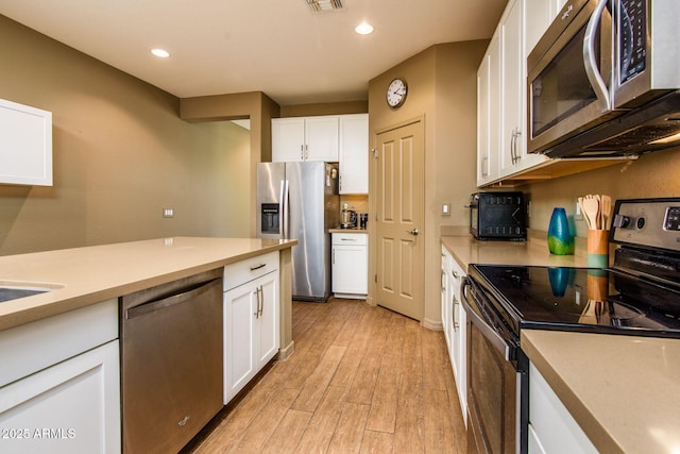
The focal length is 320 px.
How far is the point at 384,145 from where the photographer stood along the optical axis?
3654 mm

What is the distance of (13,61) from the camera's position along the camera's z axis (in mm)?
2650

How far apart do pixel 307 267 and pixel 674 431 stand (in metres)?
3.76

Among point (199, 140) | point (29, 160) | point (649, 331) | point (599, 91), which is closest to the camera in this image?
point (649, 331)

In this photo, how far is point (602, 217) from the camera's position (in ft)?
4.57

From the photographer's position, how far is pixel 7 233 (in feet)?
8.59

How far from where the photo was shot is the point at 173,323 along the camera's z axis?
130cm

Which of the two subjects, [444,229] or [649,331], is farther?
[444,229]

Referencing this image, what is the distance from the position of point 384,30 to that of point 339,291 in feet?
9.50

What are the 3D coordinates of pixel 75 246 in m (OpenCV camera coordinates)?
(-2.52, 0.18, 3.09)

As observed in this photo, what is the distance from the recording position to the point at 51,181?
8.43 feet

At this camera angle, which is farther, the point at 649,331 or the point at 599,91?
the point at 599,91

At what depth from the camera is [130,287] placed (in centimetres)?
106

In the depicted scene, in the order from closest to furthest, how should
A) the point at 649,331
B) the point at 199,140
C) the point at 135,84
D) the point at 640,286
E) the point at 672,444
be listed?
1. the point at 672,444
2. the point at 649,331
3. the point at 640,286
4. the point at 135,84
5. the point at 199,140

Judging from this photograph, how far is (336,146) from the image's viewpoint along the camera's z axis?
426cm

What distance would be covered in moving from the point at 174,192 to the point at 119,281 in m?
3.67

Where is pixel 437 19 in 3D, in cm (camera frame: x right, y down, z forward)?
(79, -168, 263)

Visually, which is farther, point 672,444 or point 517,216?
point 517,216

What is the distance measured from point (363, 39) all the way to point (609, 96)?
2.64m

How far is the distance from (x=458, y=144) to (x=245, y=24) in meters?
2.14

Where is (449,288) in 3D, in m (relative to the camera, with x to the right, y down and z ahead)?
(0.74, 0.42, 2.19)

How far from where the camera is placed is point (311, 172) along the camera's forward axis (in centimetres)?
395

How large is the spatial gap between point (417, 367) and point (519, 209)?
1.41 metres
